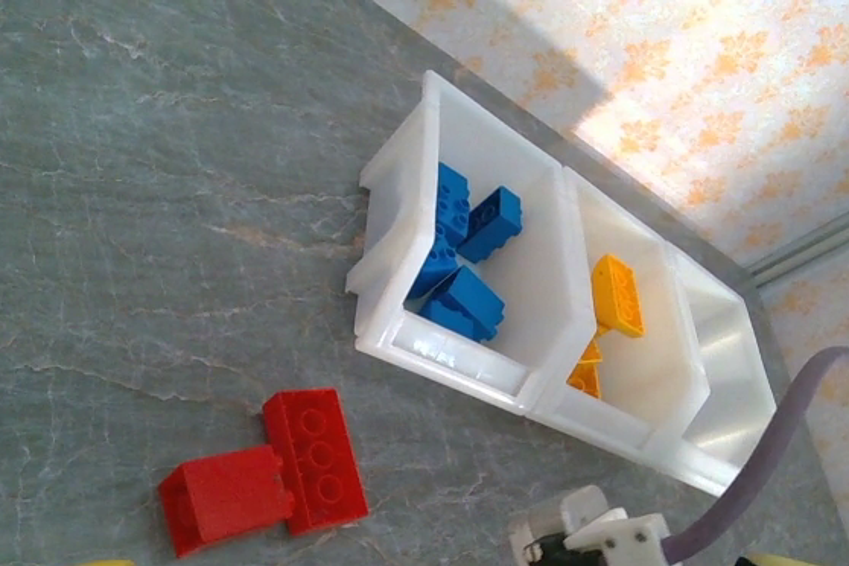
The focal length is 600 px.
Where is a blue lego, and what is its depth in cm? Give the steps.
Pixel: (464, 295)
Endpoints: (438, 287), (500, 321)
Size in the image = √((500 - 438)² + (321 - 287)²) = 71 px
Real size ≈ 4.4 cm
Distance from the camera = focal length · real size / size in the image = 600 · 4.4 / 71 = 37.2 cm
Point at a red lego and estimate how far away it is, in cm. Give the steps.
Pixel: (305, 419)
Endpoints: (297, 391), (329, 525)
Size in the image = √((329 - 297)² + (525 - 391)²) = 138 px
Real size ≈ 6.4 cm
Distance from the camera = focal length · real size / size in the image = 600 · 6.4 / 138 = 27.8 cm
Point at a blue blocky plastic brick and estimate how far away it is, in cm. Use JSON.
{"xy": [495, 219], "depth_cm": 40.6}
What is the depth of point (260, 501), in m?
0.24
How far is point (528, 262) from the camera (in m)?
0.40
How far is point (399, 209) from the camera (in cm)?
34.0
